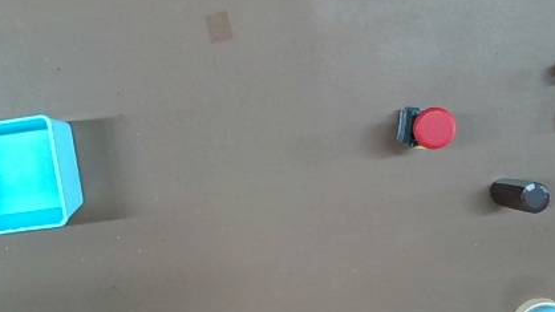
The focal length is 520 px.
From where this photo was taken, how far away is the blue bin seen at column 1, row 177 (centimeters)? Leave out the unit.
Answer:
56.0
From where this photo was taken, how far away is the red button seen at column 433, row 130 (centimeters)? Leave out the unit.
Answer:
47.0
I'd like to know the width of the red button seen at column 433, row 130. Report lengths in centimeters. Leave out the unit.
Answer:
3.9
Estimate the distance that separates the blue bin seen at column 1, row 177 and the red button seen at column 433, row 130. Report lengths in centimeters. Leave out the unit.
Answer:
45.0
